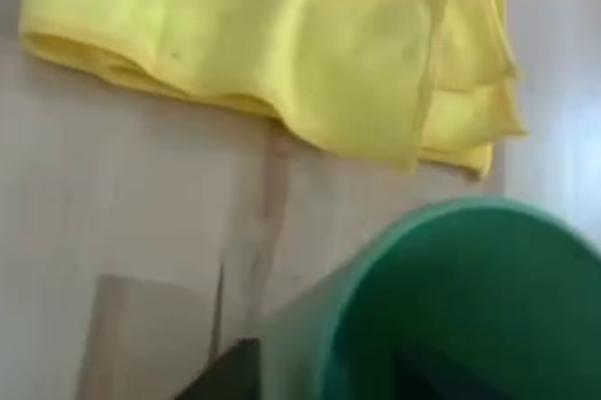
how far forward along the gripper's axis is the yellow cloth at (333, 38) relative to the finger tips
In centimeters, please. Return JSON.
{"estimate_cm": 16.9}

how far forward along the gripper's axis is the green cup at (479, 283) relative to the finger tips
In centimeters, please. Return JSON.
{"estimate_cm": 4.0}

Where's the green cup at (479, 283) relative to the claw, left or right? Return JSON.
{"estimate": "right"}

